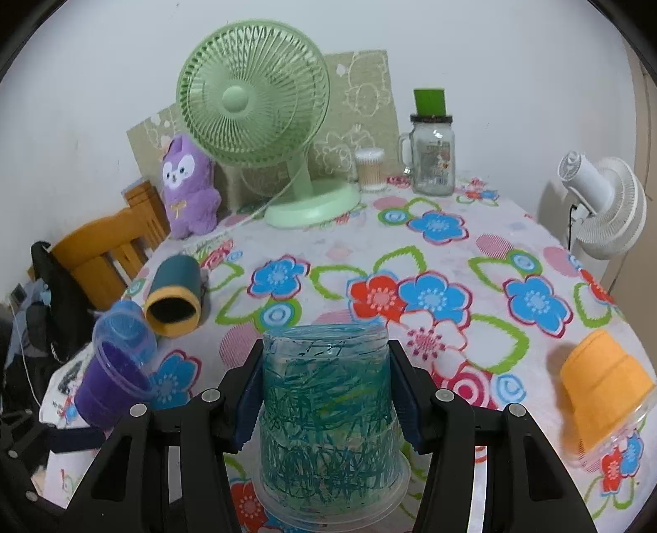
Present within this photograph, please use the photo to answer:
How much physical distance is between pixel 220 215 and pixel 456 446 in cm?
57.7

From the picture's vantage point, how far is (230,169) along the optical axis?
501mm

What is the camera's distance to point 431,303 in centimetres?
22.1

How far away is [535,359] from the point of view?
14.5 cm

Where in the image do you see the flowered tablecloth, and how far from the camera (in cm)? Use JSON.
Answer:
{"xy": [433, 255], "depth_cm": 27.7}

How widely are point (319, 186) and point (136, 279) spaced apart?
39.6 centimetres

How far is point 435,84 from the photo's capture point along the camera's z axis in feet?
1.308

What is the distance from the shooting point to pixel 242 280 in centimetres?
30.9

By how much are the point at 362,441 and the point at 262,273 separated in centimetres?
26.3

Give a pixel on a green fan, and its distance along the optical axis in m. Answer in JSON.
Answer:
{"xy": [254, 122], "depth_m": 0.267}

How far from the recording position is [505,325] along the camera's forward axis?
7.09 inches

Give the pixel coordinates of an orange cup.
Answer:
(604, 387)

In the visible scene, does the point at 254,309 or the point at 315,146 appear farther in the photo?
the point at 315,146

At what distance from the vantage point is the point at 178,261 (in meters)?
0.284

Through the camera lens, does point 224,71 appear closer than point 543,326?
No

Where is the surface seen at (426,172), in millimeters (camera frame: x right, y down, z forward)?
(162, -158, 383)

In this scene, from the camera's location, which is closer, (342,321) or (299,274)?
(342,321)

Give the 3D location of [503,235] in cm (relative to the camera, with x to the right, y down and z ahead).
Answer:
(23.3, -4.5, 28.4)

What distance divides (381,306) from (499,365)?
4.71 inches

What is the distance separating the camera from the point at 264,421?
0.277ft
